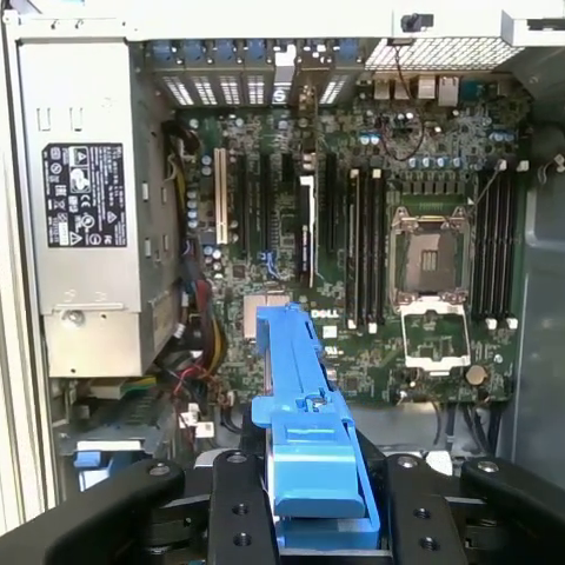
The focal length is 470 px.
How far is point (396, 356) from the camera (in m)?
0.47
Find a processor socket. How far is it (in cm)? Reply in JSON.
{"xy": [430, 246], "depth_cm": 45.2}
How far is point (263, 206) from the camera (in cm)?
44.5
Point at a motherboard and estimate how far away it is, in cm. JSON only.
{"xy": [372, 212], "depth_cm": 44.4}
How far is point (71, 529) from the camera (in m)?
0.09
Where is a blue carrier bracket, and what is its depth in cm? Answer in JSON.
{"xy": [320, 479], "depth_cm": 10.5}
